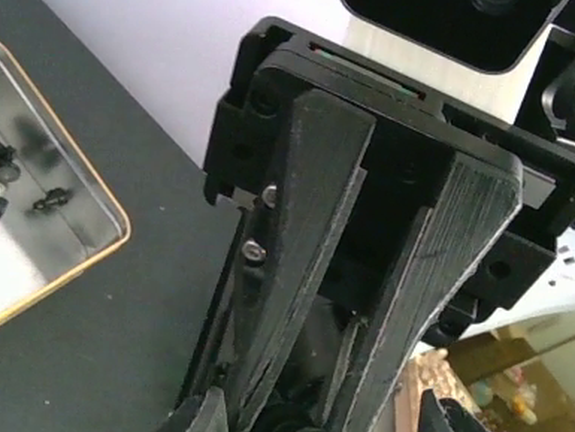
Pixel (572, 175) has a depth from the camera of 6.0 in.
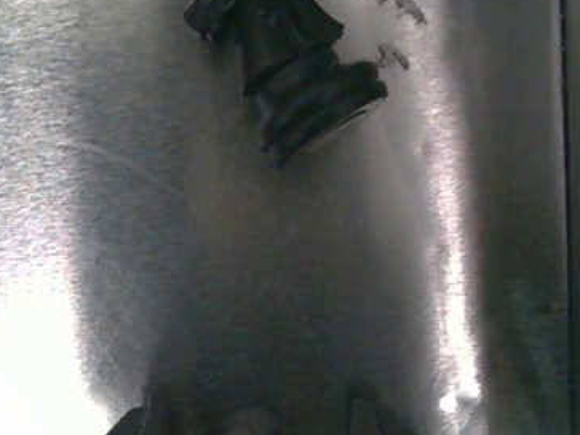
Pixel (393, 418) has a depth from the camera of 3.5 in.
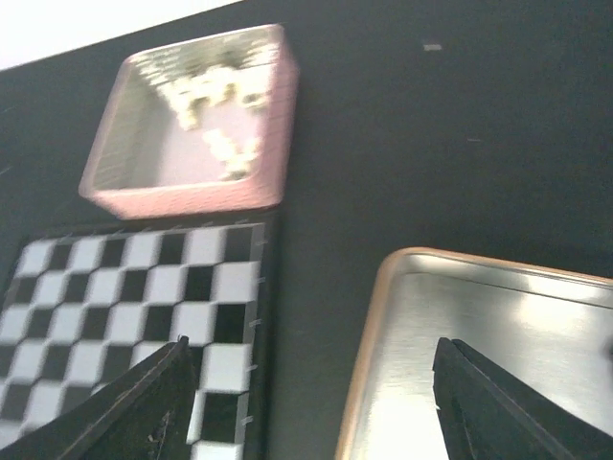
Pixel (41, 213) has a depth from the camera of 16.3 in.
